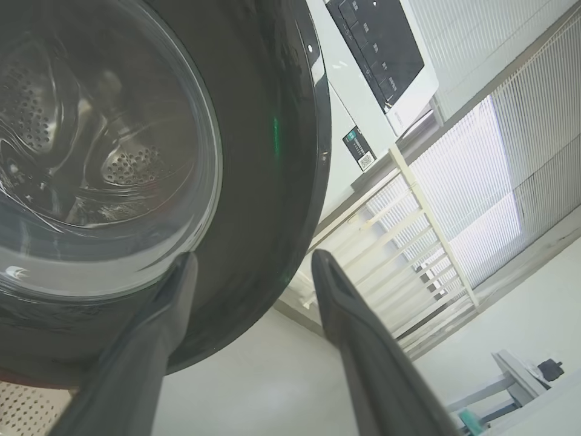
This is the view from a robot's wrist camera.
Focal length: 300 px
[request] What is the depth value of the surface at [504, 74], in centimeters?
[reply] 148.2cm
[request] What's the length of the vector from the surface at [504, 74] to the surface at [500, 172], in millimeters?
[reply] 530mm
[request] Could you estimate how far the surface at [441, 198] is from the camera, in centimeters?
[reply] 171.3cm
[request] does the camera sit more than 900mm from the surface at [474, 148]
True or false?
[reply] true
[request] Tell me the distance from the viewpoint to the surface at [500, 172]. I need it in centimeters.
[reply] 174.5cm
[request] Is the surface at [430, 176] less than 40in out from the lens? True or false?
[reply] false
